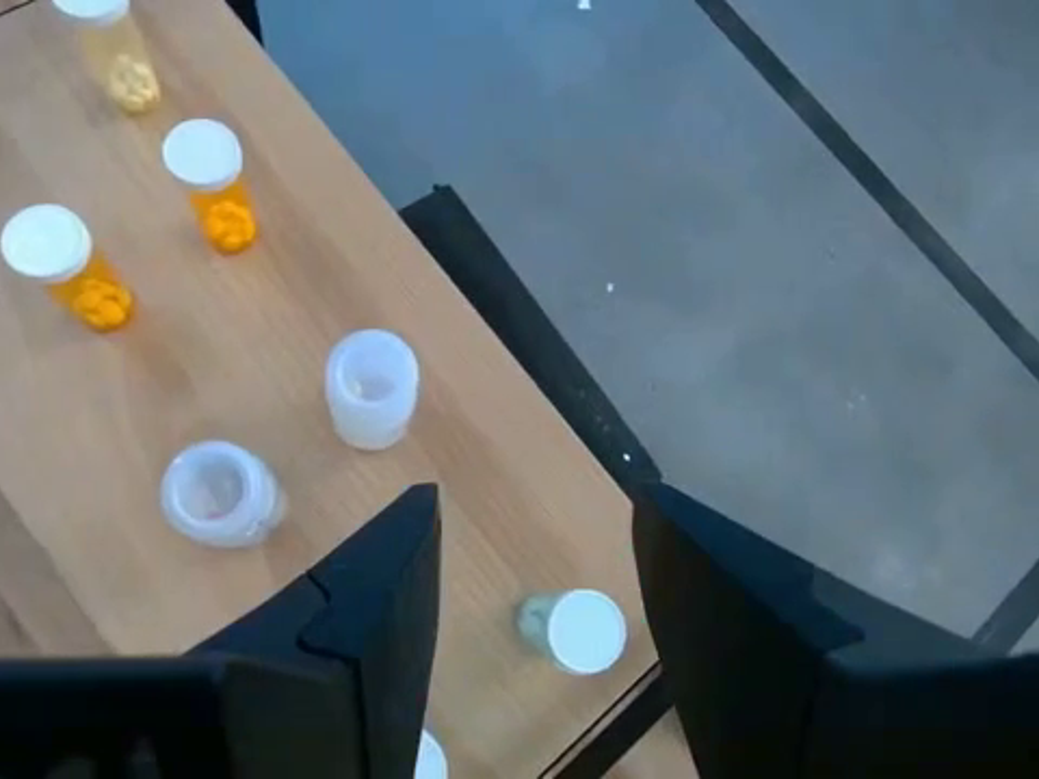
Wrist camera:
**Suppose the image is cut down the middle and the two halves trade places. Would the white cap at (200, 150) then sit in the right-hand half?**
yes

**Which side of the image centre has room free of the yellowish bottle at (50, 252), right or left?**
right

